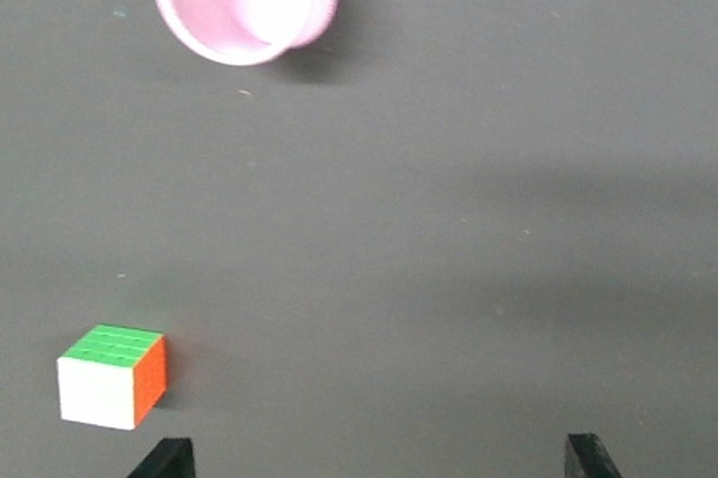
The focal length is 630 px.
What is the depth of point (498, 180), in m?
0.491
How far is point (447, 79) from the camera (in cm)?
46.8
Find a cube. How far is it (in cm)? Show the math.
Pixel: (115, 369)
Edge pixels: (111, 327), (111, 426)
Apparent size = 426 - 327 = 99 px
True size ≈ 8.5 cm
Distance from the camera = focal length · true size / apparent size = 630 · 8.5 / 99 = 54.1 cm
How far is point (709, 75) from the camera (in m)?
0.454
